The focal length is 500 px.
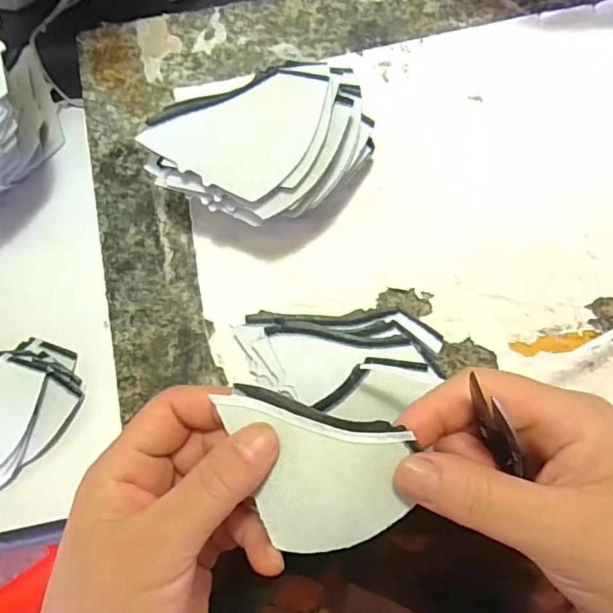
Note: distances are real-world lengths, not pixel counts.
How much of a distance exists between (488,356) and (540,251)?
6.8 cm

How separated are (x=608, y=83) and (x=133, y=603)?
354 mm

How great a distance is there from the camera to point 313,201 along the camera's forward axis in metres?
0.26

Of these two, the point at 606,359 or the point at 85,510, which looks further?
the point at 606,359

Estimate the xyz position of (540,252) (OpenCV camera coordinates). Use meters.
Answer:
(0.133, -0.031, 0.282)

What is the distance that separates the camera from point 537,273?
0.920 ft

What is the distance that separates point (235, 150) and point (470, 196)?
0.14 m

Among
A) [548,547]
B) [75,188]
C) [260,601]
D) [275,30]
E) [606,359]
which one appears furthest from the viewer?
[260,601]

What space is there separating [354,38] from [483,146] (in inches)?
4.00

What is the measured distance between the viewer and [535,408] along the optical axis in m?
0.18

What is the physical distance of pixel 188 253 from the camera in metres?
0.29

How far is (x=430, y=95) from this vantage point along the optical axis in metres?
0.29

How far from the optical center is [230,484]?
0.19 m

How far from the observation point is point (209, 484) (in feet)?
0.61

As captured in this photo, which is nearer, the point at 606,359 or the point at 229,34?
the point at 606,359

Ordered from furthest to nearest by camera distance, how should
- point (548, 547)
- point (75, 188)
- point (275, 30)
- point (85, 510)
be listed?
point (75, 188)
point (275, 30)
point (85, 510)
point (548, 547)

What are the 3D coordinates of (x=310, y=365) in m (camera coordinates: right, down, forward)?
(0.002, 0.031, 0.262)

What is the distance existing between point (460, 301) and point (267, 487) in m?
0.15

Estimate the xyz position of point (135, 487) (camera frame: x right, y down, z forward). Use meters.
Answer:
(-0.069, 0.073, 0.201)

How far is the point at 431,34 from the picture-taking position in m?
0.30

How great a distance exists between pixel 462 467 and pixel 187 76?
0.867 feet

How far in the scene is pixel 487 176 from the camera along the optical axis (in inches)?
11.27

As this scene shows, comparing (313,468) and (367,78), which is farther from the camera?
(367,78)
